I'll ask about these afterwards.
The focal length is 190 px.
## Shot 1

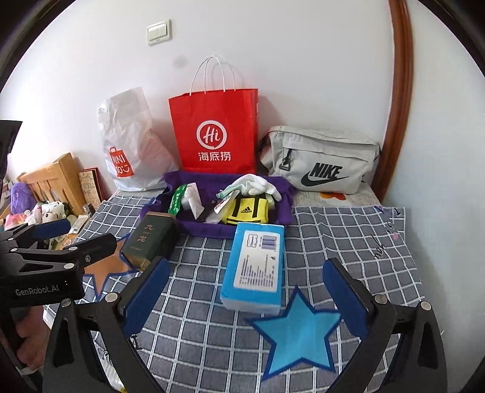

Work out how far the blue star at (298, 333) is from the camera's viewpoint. 23.6 centimetres
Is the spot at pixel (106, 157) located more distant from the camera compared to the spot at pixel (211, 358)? yes
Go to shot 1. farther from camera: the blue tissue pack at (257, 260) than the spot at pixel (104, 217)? no
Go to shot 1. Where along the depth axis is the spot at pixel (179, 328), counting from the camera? 24.4 centimetres
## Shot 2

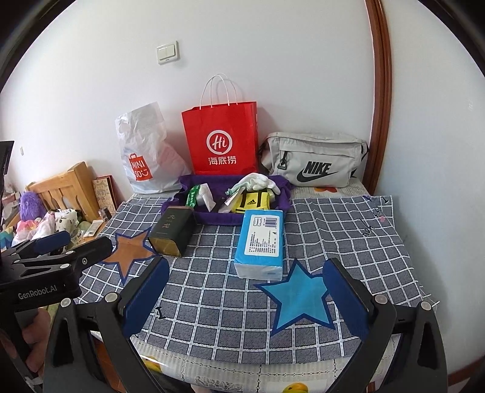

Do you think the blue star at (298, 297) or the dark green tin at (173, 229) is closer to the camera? the blue star
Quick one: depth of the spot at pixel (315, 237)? 42.8 centimetres
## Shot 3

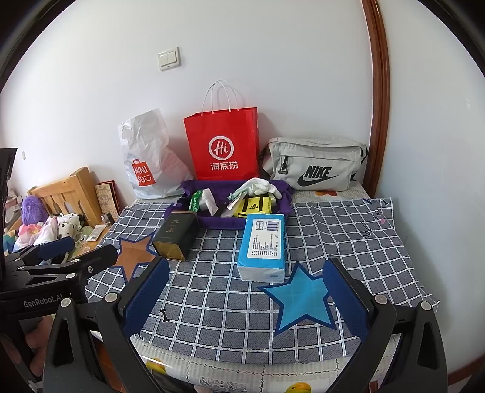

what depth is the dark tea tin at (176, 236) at 40.1 centimetres
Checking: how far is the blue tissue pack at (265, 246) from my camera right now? 36.7 centimetres
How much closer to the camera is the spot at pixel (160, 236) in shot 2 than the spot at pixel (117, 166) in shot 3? 40.2 centimetres
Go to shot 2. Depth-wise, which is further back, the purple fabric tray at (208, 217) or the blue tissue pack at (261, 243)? the purple fabric tray
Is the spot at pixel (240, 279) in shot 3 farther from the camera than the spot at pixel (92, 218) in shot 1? no
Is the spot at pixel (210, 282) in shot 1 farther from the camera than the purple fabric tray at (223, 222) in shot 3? no
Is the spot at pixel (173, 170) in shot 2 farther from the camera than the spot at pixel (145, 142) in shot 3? yes
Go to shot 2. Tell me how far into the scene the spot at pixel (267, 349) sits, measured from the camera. 23.4 centimetres
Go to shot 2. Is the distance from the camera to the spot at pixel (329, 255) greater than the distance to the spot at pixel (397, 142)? no
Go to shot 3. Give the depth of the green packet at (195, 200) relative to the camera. 57.3 centimetres
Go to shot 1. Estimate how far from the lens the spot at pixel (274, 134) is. 48.2 centimetres
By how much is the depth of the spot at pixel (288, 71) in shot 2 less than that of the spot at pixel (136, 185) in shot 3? 10.1 centimetres
